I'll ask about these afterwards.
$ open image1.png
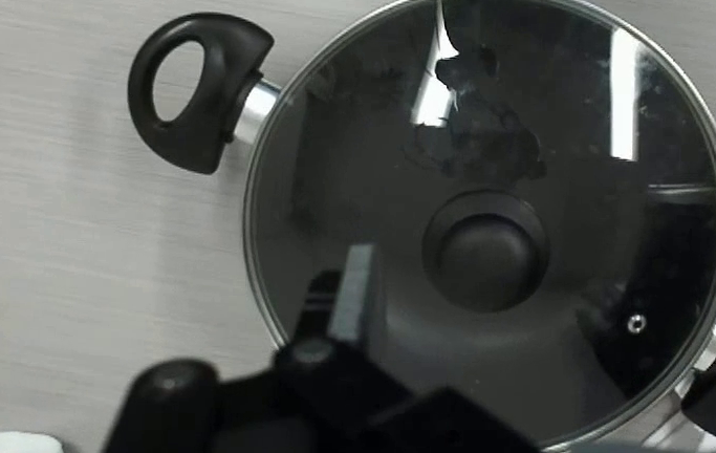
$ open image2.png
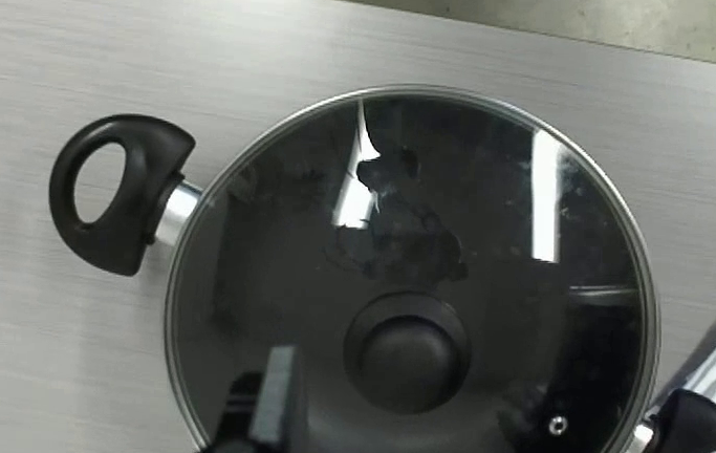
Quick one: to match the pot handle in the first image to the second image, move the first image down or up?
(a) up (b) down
(b)
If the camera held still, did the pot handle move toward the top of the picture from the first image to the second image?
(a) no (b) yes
(a)
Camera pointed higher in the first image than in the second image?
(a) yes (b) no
(b)
